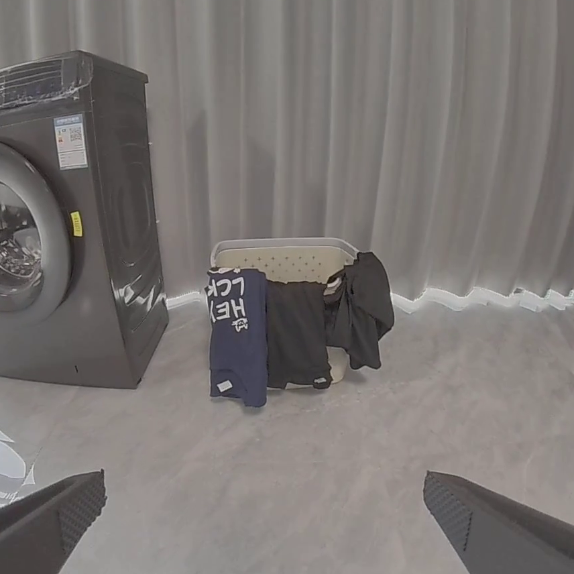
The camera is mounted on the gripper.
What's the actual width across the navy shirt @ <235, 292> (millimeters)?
129 mm
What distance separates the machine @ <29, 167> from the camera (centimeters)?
62.7 cm
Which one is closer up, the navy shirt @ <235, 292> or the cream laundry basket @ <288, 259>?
The navy shirt
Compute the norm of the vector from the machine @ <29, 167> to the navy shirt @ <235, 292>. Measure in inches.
20.4 in
